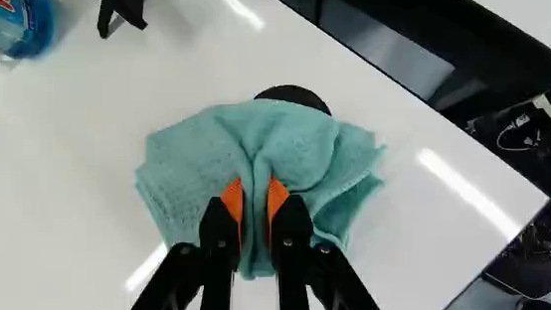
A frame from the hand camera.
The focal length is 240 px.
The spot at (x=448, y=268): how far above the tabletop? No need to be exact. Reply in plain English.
It's 0 cm up.
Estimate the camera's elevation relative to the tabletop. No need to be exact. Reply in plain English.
It's 22 cm up.
